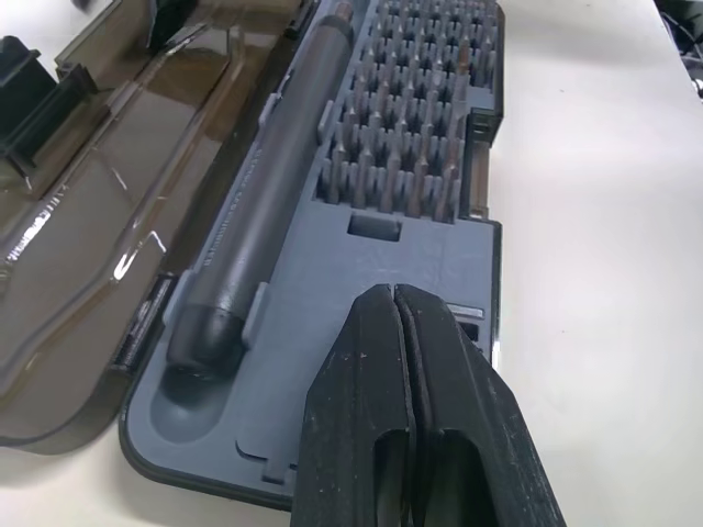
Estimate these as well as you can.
Q1. Estimate how far from the lens the dark driver handle at (264, 198) is. A rough figure will do.
A1. 11cm

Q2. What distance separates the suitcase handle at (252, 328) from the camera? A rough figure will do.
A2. I can't find the suitcase handle in this picture.

Q3. What's the depth to the point at (487, 399)? A rough figure will do.
A3. 6cm

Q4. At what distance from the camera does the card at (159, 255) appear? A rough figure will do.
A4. There isn't a card in this view.

Q5. How far is it from the point at (489, 290) over to the point at (305, 166)? A rough figure will do.
A5. 6cm

